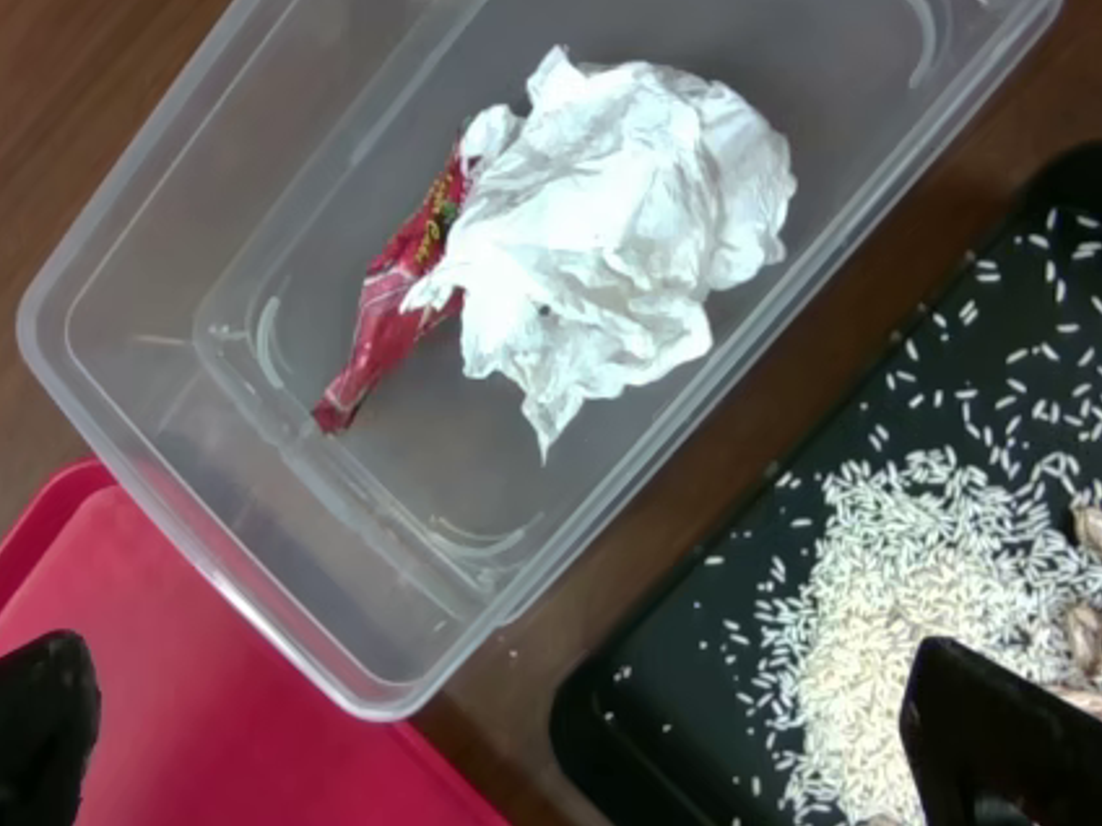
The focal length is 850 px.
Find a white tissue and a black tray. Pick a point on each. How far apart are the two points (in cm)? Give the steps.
White tissue: at (619, 222), depth ≈ 29.3 cm
Black tray: at (658, 749), depth ≈ 31.3 cm
Difference in the image plane ≈ 19.4 cm
Depth difference = 31.3 - 29.3 = 2.0 cm
Distance = √(difference in the image plane² + depth difference²) = √(19.4² + 2.0²) = 19.5 cm
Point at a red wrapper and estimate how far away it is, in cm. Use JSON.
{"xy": [393, 328], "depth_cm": 32.9}
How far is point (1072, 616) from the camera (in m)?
0.28
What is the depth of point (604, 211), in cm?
29.3
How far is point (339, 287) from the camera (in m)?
0.35
